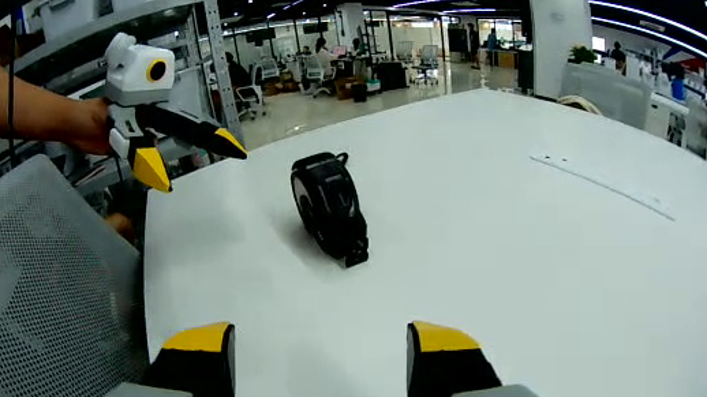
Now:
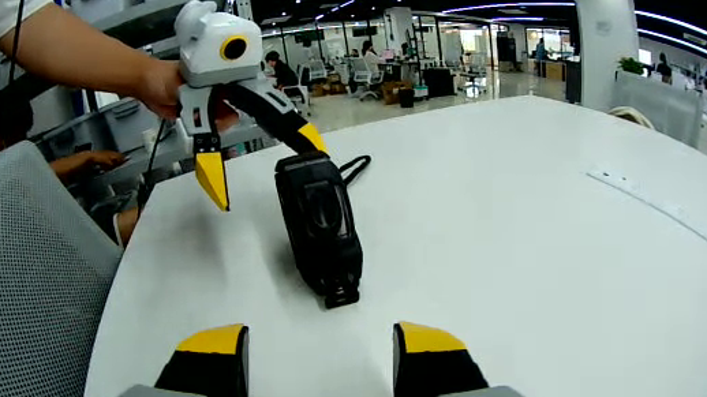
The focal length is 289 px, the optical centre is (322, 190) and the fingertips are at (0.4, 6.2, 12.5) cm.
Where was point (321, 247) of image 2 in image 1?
[340, 222]
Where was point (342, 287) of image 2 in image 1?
[356, 250]
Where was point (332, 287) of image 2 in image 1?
[349, 251]
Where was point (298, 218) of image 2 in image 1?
[322, 203]
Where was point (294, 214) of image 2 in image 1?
[318, 201]
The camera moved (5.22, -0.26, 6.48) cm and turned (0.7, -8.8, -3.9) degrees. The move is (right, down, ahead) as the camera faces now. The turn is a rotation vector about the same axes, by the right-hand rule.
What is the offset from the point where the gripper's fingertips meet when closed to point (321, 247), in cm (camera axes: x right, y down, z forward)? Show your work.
Same point in image 1: (340, 222)
Lens distortion: small
Corrected for the turn = (340, 222) rotated by (-0.7, 8.8, 3.9) degrees = (383, 229)
Disparity in x = 383 - 321 = 62 px
Pixels from centre = 383 - 322 = 61 px
Depth = (focal length × move right - pixels from centre × move ahead) / disparity = (289 × 5.22 - 61 × 6.48) / 62 = (1508.58 - 395.28) / 62 = 1113.3 / 62 = 18.0 cm
Right of the camera = (x - centre x) × depth / focal length = (321 - 322) × 18.0 / 289 = -0.1 cm
Down from the camera = (y - centre y) × depth / focal length = (247 - 190) × 18.0 / 289 = 3.6 cm
Offset = (right, down, depth) - fingertips = (-0.1, 3.6, 18.0) - (0.4, 6.2, 12.5) = (-0.5, -2.6, 5.5) cm
Is that point where the fingertips would close? no
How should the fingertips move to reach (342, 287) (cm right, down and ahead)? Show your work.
Same point in image 1: (356, 250)
Lens distortion: small
Corrected for the turn = (356, 250) rotated by (-0.7, 8.8, 3.9) degrees = (398, 259)
Disparity in x = 398 - 342 = 56 px
Pixels from centre = 398 - 322 = 76 px
Depth = (focal length × move right - pixels from centre × move ahead) / disparity = (289 × 5.22 - 76 × 6.48) / 56 = (1508.58 - 492.48) / 56 = 1016.1 / 56 = 18.1 cm
Right of the camera ≈ 1.3 cm
Down from the camera ≈ 6.4 cm
Offset = (right, down, depth) - fingertips = (1.3, 6.4, 18.1) - (0.4, 6.2, 12.5) = (0.9, 0.2, 5.6) cm
Is that point where the fingertips would close? no
